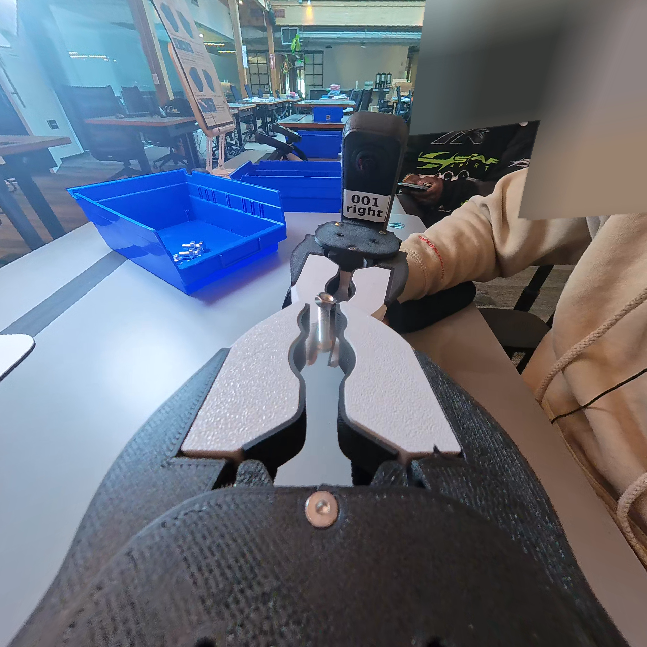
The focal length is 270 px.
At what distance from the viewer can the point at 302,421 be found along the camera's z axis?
0.244ft

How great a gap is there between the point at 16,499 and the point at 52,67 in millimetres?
6666

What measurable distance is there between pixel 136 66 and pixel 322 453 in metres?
6.606

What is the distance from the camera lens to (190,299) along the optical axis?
39.0 centimetres

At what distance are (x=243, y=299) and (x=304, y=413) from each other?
0.340 meters

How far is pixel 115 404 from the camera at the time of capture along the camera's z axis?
10.16 inches

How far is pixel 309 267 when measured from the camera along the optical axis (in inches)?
8.03

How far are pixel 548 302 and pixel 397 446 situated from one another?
6.631 feet

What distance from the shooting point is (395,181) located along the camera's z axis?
207 millimetres

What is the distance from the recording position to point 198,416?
0.234ft

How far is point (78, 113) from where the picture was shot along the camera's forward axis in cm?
271.4

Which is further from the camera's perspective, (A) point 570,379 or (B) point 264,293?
(B) point 264,293

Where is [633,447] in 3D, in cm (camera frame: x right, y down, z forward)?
(22.4, 8.9, 19.6)

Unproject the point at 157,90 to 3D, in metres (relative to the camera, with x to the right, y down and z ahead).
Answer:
(-2.502, -3.518, 4.092)

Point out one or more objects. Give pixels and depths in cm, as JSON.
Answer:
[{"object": "blue bin", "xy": [245, 224], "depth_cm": 52.8}, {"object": "bolt", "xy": [321, 331], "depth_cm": 15.2}]

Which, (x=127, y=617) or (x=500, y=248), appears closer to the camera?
(x=127, y=617)

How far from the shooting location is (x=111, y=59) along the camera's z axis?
4.244 m

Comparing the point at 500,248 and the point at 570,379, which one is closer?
the point at 570,379
